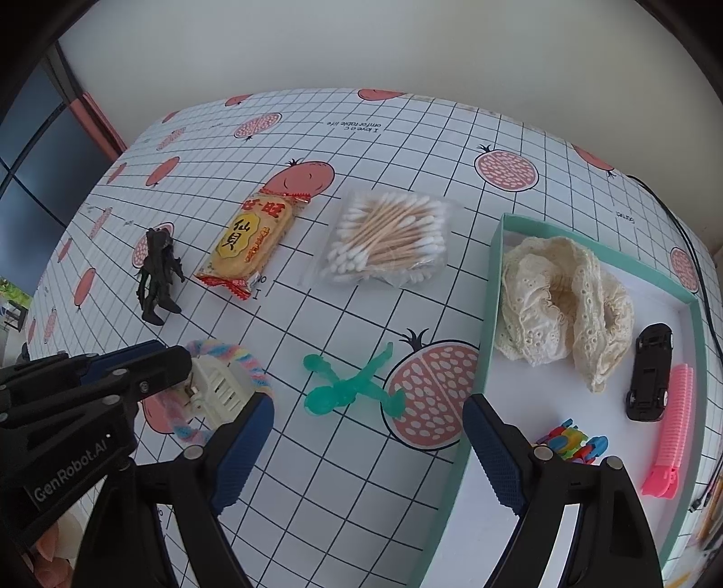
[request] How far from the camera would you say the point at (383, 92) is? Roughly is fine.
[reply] 0.28m
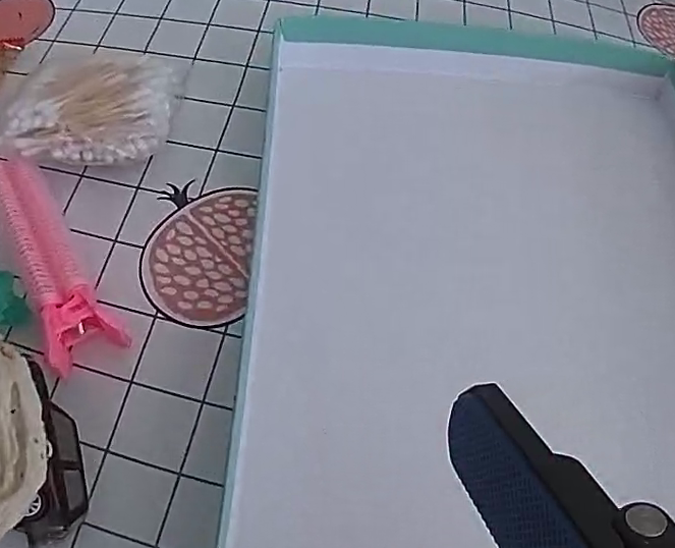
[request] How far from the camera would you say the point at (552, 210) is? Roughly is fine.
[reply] 0.28m
